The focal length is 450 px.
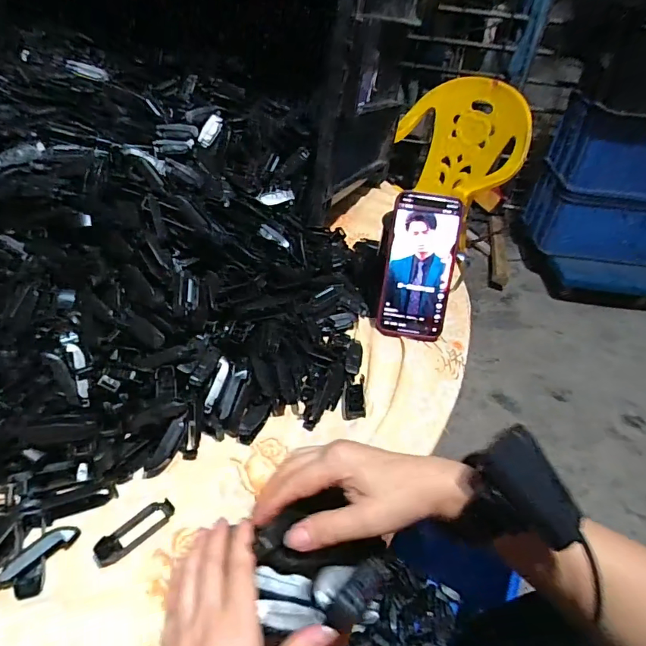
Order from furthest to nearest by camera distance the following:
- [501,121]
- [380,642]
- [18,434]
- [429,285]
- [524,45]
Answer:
[524,45] → [501,121] → [380,642] → [429,285] → [18,434]

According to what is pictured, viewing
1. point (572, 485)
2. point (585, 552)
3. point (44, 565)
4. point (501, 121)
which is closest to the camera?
point (585, 552)

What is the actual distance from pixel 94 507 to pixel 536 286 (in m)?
2.103

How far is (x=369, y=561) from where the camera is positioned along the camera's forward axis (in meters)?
0.315

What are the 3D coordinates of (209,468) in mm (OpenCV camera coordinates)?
(-95, 123, 378)

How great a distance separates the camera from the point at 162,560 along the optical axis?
1.050 ft

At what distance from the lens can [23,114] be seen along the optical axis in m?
0.497

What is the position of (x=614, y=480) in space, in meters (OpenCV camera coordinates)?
(0.847, 0.457, 1.306)

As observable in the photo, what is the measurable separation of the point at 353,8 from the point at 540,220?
1.921 metres

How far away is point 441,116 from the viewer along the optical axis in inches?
71.34

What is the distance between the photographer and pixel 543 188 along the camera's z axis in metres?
2.091

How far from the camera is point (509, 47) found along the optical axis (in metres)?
2.311

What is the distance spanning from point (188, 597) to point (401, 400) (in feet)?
0.829

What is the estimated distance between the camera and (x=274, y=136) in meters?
0.561

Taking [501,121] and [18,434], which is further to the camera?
[501,121]

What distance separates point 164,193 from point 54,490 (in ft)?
0.899

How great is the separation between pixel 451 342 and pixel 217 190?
328 mm

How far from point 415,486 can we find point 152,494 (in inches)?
8.06

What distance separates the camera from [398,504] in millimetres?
294

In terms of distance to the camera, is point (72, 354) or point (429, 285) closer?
point (72, 354)

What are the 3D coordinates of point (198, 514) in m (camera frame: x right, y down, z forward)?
(-0.096, 0.147, 0.346)

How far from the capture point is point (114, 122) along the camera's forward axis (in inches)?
21.05

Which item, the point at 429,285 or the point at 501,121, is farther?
the point at 501,121
